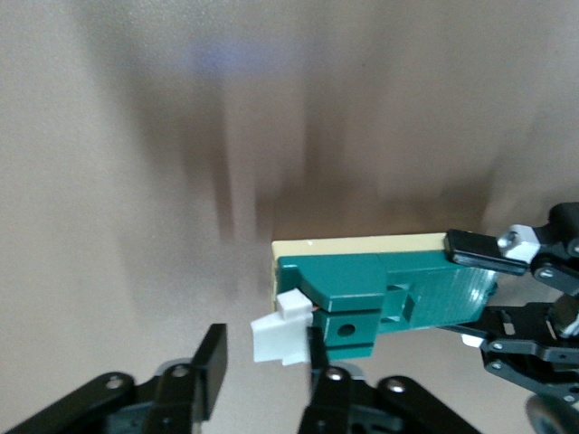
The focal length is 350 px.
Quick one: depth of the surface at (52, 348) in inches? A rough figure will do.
~8 inches
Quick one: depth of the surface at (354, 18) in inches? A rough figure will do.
~6 inches
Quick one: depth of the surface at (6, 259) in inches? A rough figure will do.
~7 inches
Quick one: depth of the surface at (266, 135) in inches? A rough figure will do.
~6 inches
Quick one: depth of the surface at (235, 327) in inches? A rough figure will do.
~8 inches
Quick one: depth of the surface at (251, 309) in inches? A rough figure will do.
~8 inches
